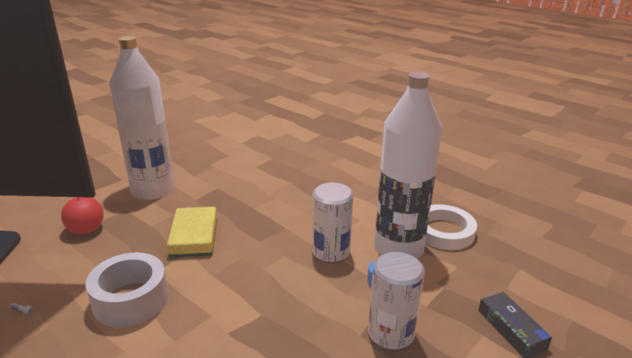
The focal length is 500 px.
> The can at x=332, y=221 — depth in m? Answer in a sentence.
I'd say 0.804 metres.
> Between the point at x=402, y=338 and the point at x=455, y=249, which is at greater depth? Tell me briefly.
Looks like the point at x=455, y=249.
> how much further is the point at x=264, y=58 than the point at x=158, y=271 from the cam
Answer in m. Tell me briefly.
1.117 metres farther.
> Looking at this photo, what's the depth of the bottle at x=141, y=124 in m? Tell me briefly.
Roughly 0.933 metres from the viewpoint.
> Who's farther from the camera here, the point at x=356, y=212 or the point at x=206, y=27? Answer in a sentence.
I'd go with the point at x=206, y=27.
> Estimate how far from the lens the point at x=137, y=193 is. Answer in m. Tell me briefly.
Depth: 1.010 metres.
